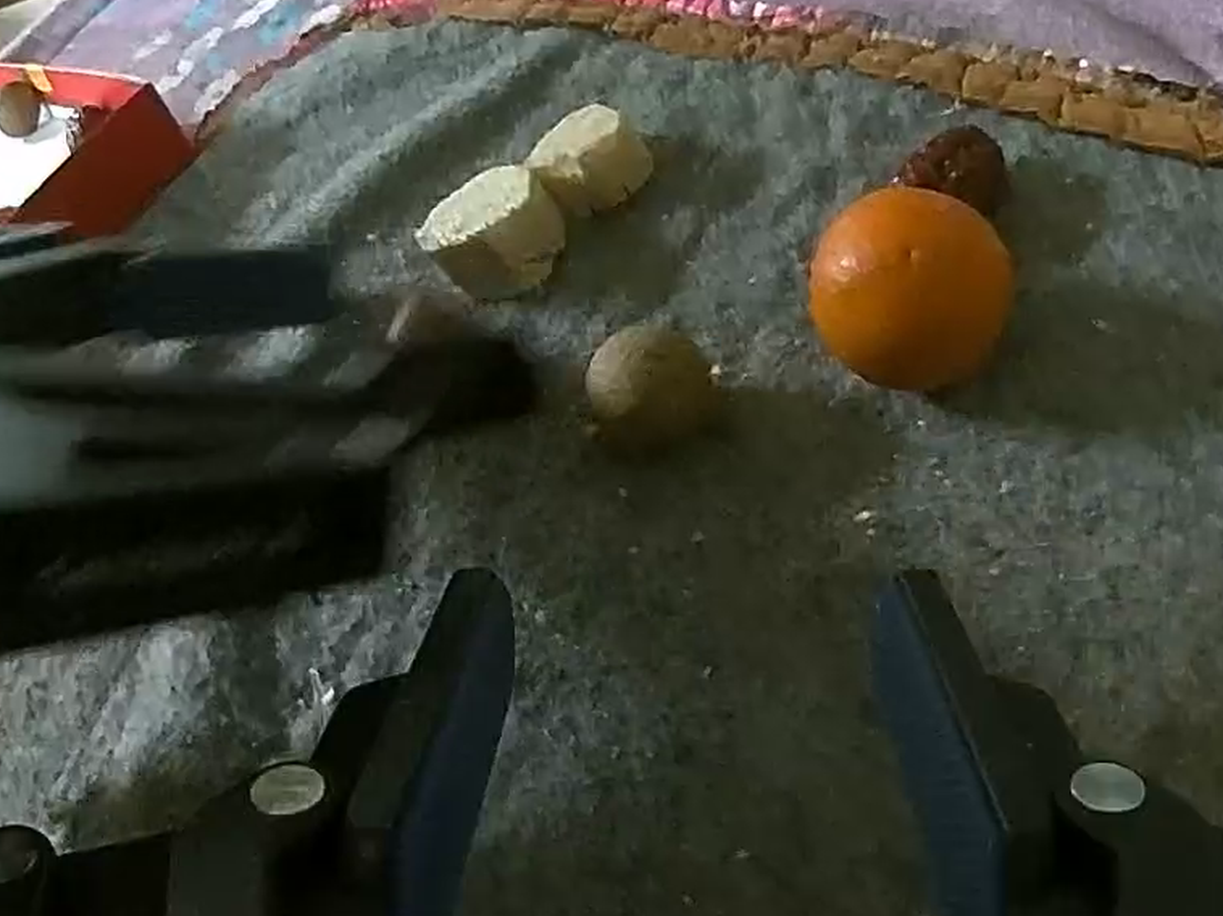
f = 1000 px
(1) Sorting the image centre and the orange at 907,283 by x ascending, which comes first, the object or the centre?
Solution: the centre
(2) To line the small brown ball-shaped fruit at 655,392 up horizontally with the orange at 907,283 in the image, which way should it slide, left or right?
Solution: right
